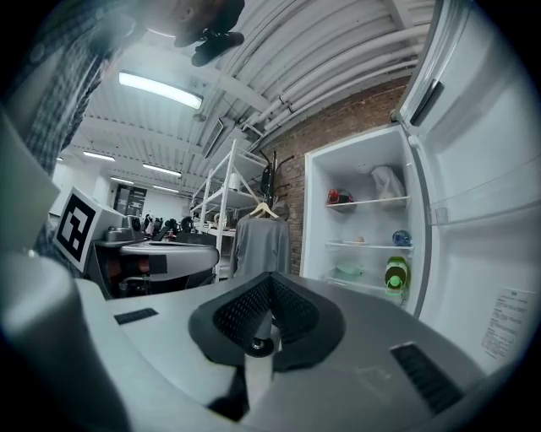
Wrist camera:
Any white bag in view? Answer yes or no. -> yes
